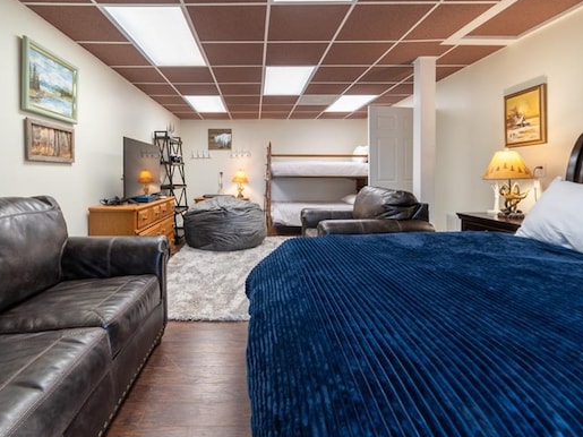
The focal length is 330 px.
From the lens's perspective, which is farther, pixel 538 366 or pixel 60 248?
pixel 60 248

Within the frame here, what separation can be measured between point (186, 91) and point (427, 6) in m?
3.35

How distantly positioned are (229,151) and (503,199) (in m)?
5.03

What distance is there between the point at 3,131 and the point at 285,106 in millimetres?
4174

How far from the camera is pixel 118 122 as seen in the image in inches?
156

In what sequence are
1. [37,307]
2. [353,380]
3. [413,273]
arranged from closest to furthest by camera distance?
[353,380] < [413,273] < [37,307]

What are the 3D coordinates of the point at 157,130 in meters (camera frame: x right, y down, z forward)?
(-2.21, -1.45, 5.38)

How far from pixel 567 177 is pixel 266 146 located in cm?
522

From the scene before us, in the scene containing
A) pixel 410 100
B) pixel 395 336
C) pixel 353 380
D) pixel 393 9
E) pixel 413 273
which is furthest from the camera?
pixel 410 100

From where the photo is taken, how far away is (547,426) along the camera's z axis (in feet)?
1.43

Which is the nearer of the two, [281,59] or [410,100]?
[281,59]

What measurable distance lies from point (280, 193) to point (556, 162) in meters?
4.80

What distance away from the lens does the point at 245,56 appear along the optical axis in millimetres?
3407

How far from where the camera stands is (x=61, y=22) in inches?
105

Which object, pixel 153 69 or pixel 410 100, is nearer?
pixel 153 69

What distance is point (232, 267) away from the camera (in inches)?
144

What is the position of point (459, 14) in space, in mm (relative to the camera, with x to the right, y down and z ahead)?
(1345, -1642, 2626)

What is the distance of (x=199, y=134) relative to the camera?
6743 mm

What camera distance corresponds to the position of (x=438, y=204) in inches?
177

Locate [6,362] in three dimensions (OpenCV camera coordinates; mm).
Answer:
(-890, 450, 1020)

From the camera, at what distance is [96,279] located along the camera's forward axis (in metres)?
1.86

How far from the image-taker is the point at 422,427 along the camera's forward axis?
433 mm

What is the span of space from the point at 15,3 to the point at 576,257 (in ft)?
12.2
